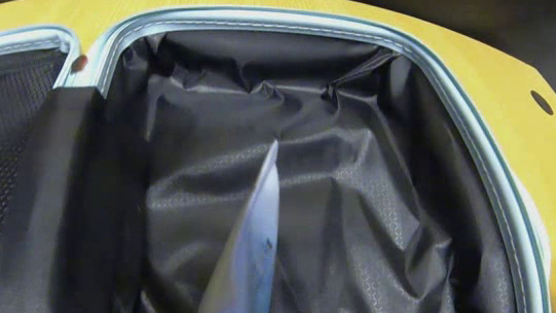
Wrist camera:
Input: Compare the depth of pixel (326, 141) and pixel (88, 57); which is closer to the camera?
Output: Pixel (88, 57), by the look of it.
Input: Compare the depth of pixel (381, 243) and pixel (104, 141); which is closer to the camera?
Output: Pixel (104, 141), by the look of it.
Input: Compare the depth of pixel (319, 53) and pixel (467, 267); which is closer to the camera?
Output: Pixel (467, 267), by the look of it.
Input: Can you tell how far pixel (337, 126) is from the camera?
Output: Roughly 0.232m.
